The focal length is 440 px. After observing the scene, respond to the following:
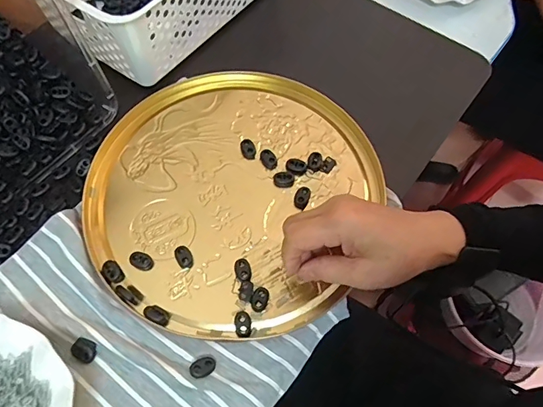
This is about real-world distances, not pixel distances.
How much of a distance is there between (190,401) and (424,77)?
1.823ft

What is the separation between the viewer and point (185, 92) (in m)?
0.500

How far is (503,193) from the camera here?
4.373 feet

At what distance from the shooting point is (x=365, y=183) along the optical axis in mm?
457

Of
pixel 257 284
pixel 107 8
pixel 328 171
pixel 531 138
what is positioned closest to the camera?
pixel 257 284

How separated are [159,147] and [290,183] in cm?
14.8

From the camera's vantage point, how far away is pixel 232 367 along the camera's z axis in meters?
0.376

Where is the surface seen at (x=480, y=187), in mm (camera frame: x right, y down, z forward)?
(512, -38, 1064)

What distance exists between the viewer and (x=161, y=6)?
0.442 meters

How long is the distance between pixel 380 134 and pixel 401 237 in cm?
51.8

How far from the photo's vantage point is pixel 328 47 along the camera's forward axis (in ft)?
2.343

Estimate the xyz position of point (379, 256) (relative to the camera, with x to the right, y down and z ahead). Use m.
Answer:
(0.079, 0.038, 0.318)

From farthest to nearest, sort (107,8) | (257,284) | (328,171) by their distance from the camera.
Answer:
(107,8) → (328,171) → (257,284)

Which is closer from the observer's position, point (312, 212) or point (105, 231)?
point (312, 212)

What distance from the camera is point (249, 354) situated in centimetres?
38.1

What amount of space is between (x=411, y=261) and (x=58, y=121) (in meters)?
0.384

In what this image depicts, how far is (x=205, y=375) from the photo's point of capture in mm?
369

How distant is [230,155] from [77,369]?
24.8 centimetres

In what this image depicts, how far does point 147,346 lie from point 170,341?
20 mm

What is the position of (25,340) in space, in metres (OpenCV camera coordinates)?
(-0.204, 0.114, 0.361)

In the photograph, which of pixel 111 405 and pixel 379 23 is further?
pixel 379 23

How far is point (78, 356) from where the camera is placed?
36.9cm

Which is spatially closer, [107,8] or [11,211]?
[11,211]
